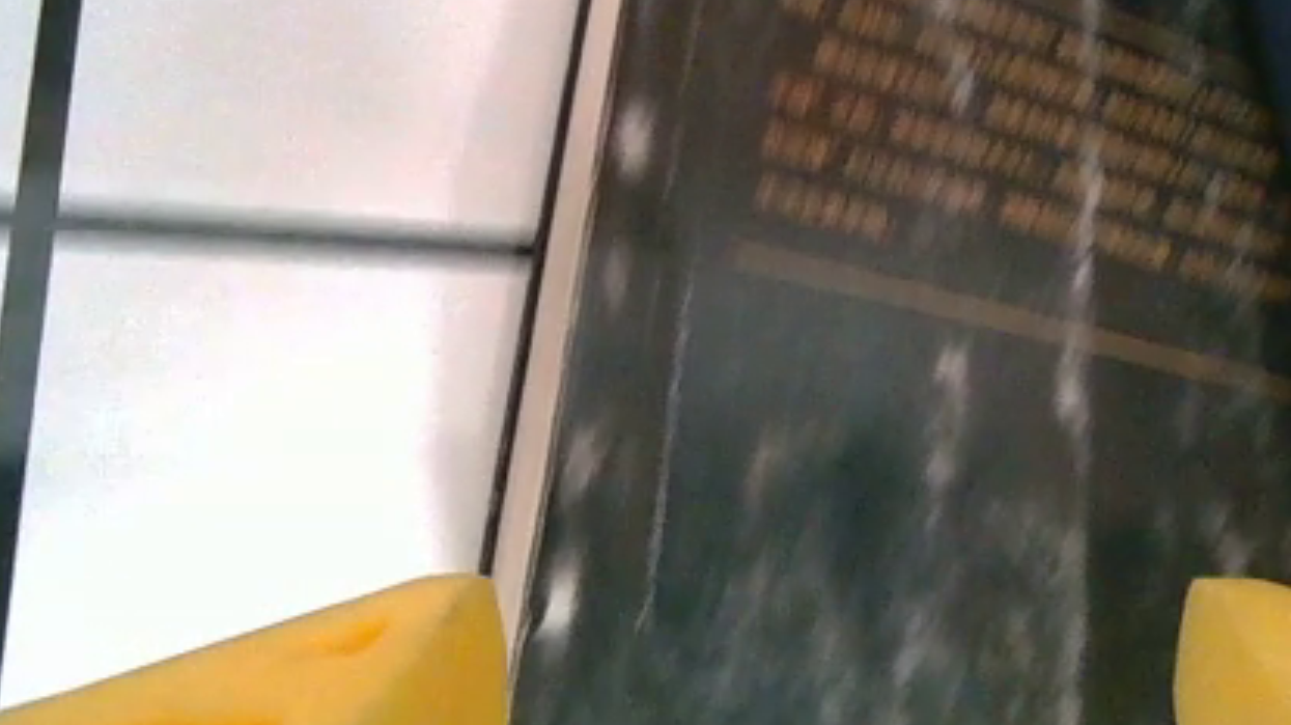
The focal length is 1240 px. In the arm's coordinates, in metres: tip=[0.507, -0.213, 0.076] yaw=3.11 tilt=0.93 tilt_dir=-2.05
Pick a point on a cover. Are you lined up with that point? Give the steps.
Cover: pixel (956, 427)
Where the gripper would land, going straight down: (608, 633)
Error right in the image: about 0.046 m
Error up in the image: about 0.025 m
Image right, in the arm's axes = (cos(yaw), sin(yaw)) = (cos(3.11), sin(3.11)) = (-1.000, 0.032)
Image up, in the arm's axes = (-sin(yaw), cos(yaw)) = (-0.032, -1.000)
Move = error right * image right + error up * image up = 0.046 * (-1.000, 0.032) + 0.025 * (-0.032, -1.000) = (-0.047, -0.024) m
New position = tip + move = (0.507, -0.213) + (-0.047, -0.024) = (0.460, -0.237) m
Distance to move = sqrt((-0.047)^2 + (-0.024)^2) = 0.053 m
Lined up (within 0.02 m)? 0.053 >= 0.02, so no
